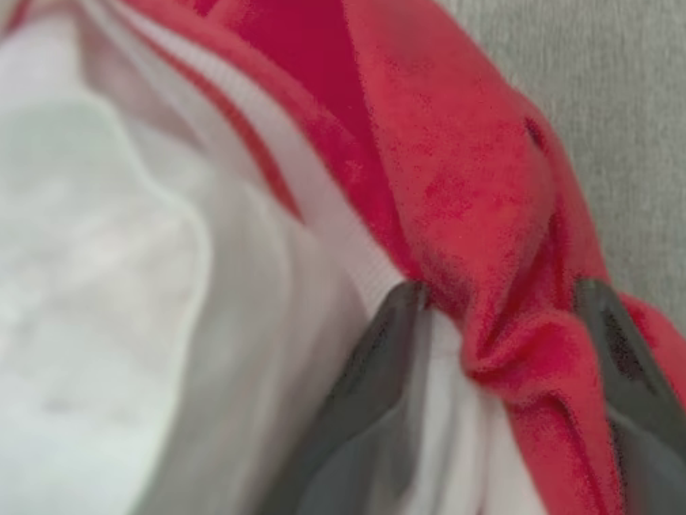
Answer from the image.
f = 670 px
Operator: Which is closest to the camera between the spot at <652, 245> and the spot at <506, 46>? Reply in plain English.
Robot: Going with the spot at <652, 245>.
Operator: What's the 3D distance the spot at <506, 46> to the spot at <629, 178>? Reply in plain English.
Robot: Roughly 0.053 m in a straight line.
Operator: distance camera the spot at <603, 45>
Reply in plain English.
Robot: The spot at <603, 45> sits about 0.178 m away.
Operator: Report the depth value at the spot at <629, 109>. Reply in plain English.
Robot: Depth: 0.167 m.
Operator: need distance the spot at <629, 109> to the spot at <625, 131>
Reply in plain English.
Robot: Somewhere around 0.008 m.
Operator: Find the distance between the spot at <625, 131> and the camera. Reply in plain English.
Robot: I'd estimate 0.164 m.
Operator: At what distance from the camera does the spot at <629, 178> appear? Reply in plain English.
Robot: Close to 0.158 m.
